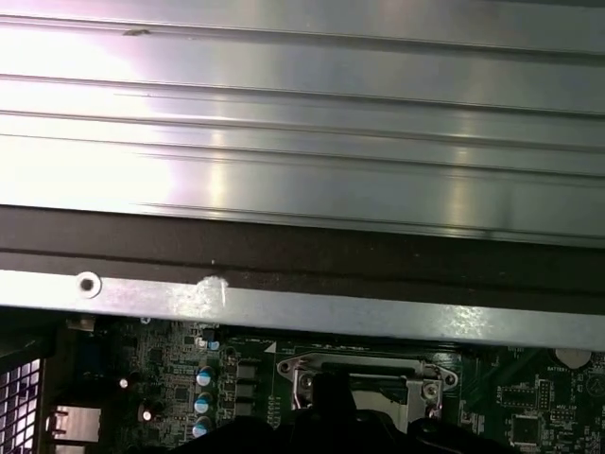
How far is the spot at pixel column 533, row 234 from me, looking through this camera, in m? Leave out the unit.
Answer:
0.240
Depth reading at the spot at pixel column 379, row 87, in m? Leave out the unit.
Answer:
0.243
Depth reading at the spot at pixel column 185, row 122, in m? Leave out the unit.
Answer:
0.246
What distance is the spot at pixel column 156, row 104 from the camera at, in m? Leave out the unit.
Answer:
0.246
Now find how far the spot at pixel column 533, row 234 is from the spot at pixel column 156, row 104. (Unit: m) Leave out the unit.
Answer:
0.261
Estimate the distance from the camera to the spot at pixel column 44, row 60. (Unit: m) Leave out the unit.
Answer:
0.248
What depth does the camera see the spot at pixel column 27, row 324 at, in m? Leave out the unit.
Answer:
0.140
